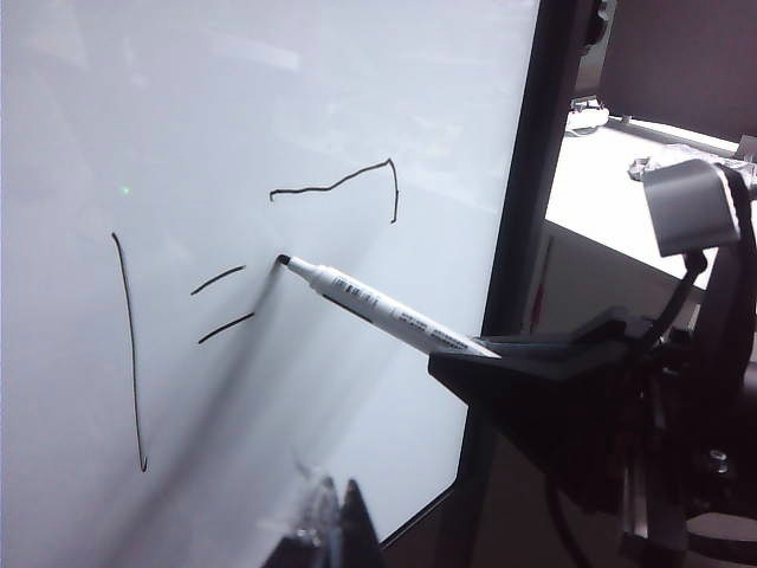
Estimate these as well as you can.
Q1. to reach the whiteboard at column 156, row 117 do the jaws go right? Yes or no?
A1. No.

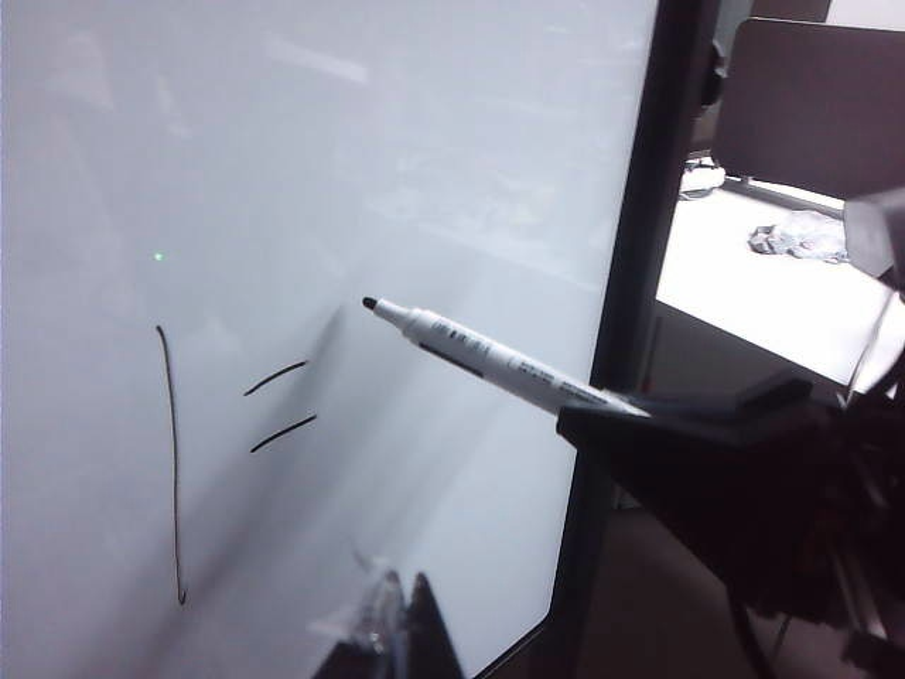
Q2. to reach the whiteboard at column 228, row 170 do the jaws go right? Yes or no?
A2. No.

